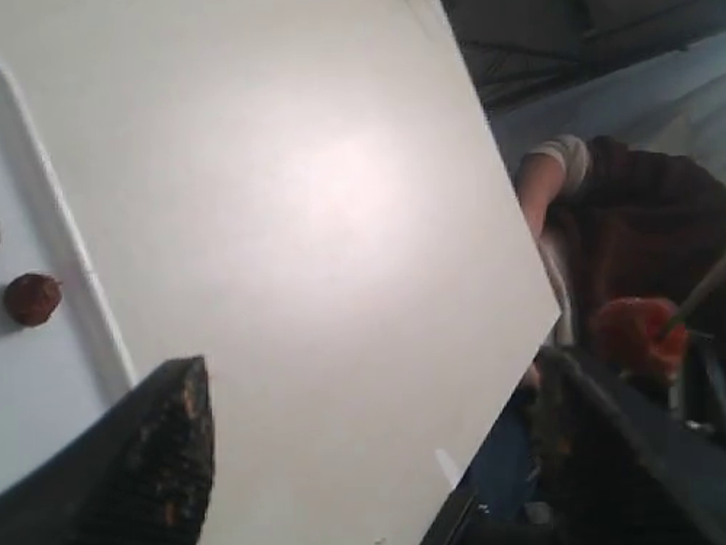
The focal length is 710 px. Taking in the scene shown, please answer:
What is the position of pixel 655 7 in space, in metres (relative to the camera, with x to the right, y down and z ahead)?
(1.159, -1.046, 2.777)

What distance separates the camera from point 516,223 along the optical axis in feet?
3.11

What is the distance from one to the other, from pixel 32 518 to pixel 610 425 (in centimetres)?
6.6

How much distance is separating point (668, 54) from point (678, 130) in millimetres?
219

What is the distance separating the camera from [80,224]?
428mm

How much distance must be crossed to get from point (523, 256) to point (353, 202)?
0.36 metres

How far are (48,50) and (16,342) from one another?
180 millimetres

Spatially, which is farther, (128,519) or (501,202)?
(501,202)

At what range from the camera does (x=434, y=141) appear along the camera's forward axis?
0.81 meters

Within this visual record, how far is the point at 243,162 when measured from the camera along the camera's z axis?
21.69 inches

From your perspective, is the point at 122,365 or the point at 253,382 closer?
the point at 122,365

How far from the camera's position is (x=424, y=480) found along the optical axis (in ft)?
2.16

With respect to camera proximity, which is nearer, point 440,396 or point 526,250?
point 440,396

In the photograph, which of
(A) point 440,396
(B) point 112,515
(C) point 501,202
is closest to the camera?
(B) point 112,515

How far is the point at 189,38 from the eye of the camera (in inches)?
20.93

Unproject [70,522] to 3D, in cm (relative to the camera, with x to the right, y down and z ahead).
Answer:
(-2.9, 2.5, 7.4)

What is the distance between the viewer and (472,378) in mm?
766

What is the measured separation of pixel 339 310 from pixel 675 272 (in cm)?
87.9

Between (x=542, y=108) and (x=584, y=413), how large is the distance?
217.9 cm

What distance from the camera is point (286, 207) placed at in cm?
58.1

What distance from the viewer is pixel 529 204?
4.267ft

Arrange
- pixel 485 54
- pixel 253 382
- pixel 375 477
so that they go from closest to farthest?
pixel 253 382 → pixel 375 477 → pixel 485 54

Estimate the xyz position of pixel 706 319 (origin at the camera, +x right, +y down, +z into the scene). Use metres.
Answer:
(0.607, 0.080, 1.285)
